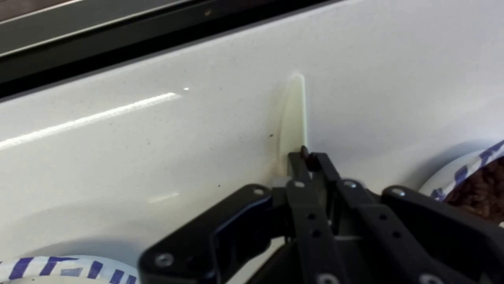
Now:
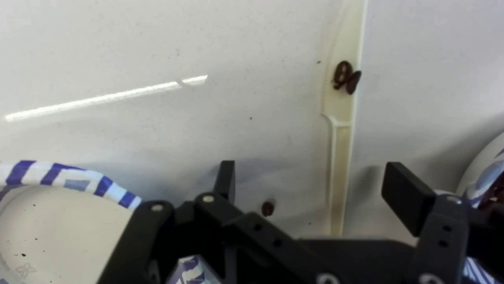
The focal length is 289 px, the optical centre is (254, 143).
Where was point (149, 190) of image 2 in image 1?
[136, 254]
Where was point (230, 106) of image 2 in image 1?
[199, 178]
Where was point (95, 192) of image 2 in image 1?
[88, 276]
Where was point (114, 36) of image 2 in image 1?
[91, 135]
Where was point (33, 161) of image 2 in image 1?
[31, 258]
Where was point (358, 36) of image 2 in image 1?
[301, 112]
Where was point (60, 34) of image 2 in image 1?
[43, 139]
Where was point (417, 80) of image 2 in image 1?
[356, 139]
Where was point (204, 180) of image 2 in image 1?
hidden
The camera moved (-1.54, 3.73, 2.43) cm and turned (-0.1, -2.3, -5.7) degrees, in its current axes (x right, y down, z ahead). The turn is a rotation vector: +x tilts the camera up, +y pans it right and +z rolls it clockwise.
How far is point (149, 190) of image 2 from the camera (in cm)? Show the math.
In image 1: (136, 254)
Lens distortion: small
Corrected for the turn = (136, 254) rotated by (0.1, 2.3, 5.7) degrees = (139, 240)
Disparity in y = 240 - 190 = 50 px
Pixels from centre = 240 - 143 = 97 px
Depth = (focal length * move down - pixels from centre * move ahead) / disparity = (289 * 3.73 - 97 * 2.43) / 50 = (1077.97 - 235.71) / 50 = 842.26 / 50 = 16.8 cm
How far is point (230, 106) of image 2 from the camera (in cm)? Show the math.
In image 1: (199, 178)
Lens distortion: small
Corrected for the turn = (199, 178) rotated by (0.1, 2.3, 5.7) degrees = (208, 172)
Disparity in y = 172 - 106 = 66 px
Pixels from centre = 172 - 143 = 29 px
Depth = (focal length * move down - pixels from centre * move ahead) / disparity = (289 * 3.73 - 29 * 2.43) / 66 = (1077.97 - 70.47) / 66 = 1007.5 / 66 = 15.3 cm
